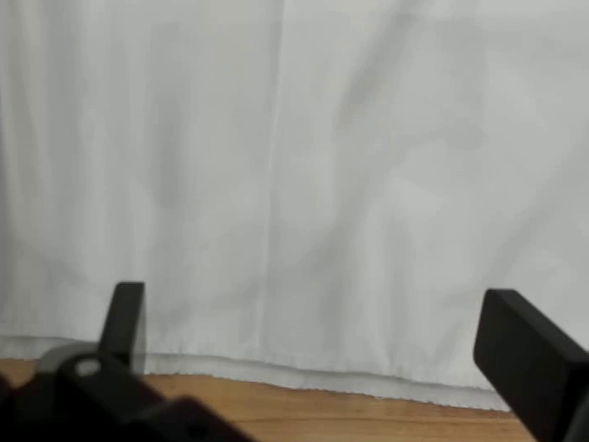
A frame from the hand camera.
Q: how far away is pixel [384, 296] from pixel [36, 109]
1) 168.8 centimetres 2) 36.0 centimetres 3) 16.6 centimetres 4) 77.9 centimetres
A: 3) 16.6 centimetres
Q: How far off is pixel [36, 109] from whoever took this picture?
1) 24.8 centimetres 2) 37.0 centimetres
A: 1) 24.8 centimetres
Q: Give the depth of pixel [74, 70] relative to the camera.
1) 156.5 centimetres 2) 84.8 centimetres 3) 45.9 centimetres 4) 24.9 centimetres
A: 4) 24.9 centimetres
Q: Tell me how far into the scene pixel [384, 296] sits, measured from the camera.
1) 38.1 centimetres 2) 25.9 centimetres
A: 2) 25.9 centimetres
